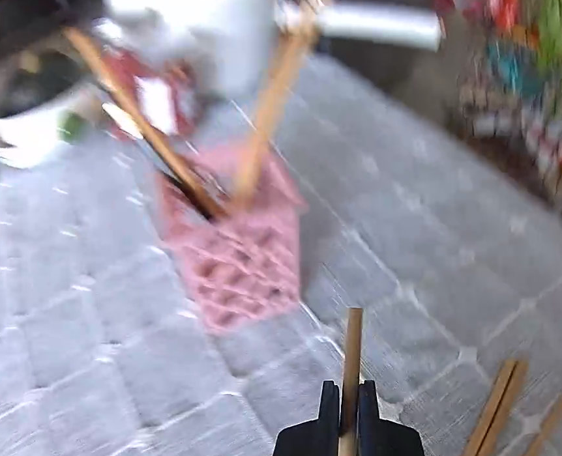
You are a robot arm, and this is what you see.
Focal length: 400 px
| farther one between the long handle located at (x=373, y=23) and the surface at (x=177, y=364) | the long handle located at (x=373, y=23) |
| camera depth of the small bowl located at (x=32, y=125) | 36.2 cm |
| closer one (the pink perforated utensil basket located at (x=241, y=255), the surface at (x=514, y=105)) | the pink perforated utensil basket located at (x=241, y=255) |
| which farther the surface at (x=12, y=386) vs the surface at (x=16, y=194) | the surface at (x=16, y=194) |
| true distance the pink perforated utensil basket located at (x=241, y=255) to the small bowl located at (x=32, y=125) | 31.3 cm |
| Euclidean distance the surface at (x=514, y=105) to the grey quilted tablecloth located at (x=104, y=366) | 63.2 cm |
